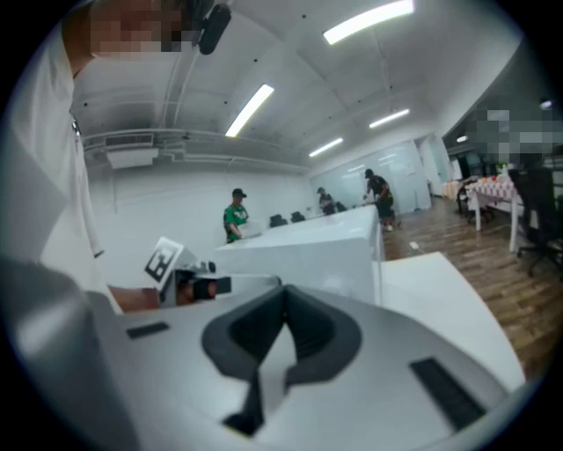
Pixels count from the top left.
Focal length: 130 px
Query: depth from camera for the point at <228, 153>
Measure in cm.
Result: 323.2
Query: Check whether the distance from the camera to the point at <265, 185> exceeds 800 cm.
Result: no
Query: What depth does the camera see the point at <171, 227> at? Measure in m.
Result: 2.232
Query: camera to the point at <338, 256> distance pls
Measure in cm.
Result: 15.2
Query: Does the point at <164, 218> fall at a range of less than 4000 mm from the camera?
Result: yes
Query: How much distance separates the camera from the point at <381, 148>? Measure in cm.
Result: 365.6
